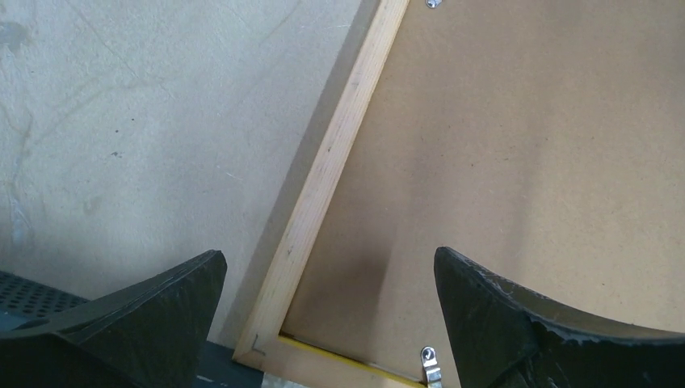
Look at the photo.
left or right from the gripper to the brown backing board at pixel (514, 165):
Right
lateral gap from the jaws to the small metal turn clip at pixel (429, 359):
Right: 0.051 m
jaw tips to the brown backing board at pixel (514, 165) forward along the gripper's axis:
0.073 m
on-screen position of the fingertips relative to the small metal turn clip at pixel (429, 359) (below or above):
Above
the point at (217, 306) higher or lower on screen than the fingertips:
Lower
